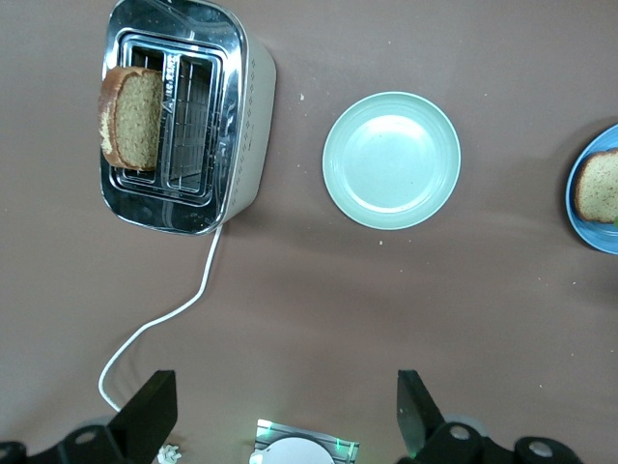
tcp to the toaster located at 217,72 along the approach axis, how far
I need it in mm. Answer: Approximately 235 millimeters.
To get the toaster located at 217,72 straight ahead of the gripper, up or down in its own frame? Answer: You'd move up.
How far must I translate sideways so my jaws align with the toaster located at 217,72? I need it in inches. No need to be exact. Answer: Close to 3 inches to the left.
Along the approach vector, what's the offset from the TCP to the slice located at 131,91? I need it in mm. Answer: 221 millimeters ahead.
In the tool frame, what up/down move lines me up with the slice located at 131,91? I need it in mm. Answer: It's 187 millimeters up.
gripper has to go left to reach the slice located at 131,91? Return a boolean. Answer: true
